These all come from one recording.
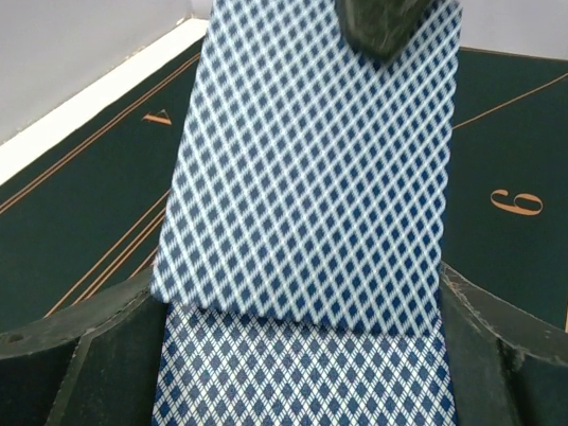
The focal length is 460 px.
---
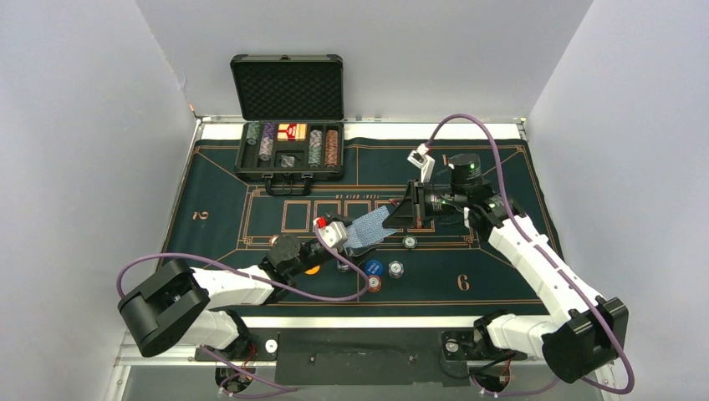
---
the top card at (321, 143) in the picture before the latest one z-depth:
10.7 cm
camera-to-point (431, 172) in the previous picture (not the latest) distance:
10.7 cm
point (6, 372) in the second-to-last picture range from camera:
6.1 cm
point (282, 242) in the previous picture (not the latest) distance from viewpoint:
10.4 cm
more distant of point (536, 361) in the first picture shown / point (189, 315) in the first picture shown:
Point (189, 315) in the first picture shown
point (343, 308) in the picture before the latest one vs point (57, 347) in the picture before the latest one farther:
Point (343, 308) in the picture before the latest one
